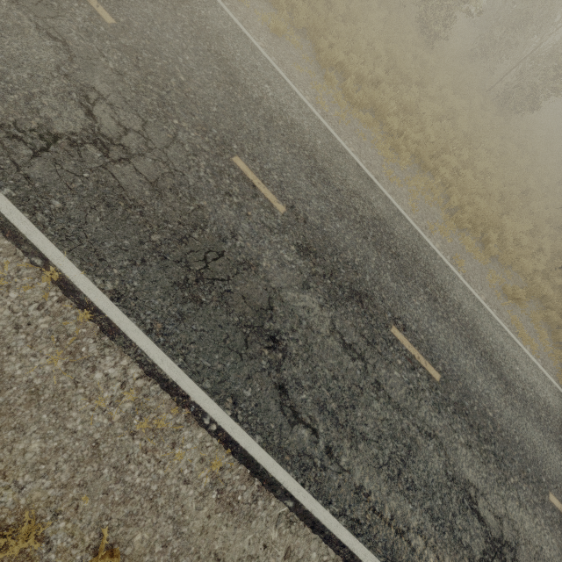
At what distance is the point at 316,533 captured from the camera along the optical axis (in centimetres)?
431

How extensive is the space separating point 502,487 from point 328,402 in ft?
15.7

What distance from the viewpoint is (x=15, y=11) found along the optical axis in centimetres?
473

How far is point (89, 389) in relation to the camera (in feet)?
12.1

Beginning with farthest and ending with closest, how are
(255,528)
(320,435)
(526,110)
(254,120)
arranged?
(526,110)
(254,120)
(320,435)
(255,528)

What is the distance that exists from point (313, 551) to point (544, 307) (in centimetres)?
1213

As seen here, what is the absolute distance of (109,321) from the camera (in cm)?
395

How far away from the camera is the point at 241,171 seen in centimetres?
578

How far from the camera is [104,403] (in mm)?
3621

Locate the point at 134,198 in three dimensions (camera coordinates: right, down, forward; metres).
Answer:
(-2.40, -1.35, 4.61)

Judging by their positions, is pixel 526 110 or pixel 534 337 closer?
pixel 534 337

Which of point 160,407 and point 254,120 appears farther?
point 254,120

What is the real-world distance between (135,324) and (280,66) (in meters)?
8.23

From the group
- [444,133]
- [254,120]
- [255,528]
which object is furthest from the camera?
[444,133]

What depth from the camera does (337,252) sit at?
6.26 m

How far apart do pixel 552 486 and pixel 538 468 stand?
57cm

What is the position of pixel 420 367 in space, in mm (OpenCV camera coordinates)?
(3076, 1912, 6211)

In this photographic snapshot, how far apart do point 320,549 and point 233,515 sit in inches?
60.6

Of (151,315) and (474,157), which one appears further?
(474,157)

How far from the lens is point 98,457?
11.5 feet

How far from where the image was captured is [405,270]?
7.20 m

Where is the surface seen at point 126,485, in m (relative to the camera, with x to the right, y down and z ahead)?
(-1.96, 2.58, 3.54)

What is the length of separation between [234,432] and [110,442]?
162 centimetres
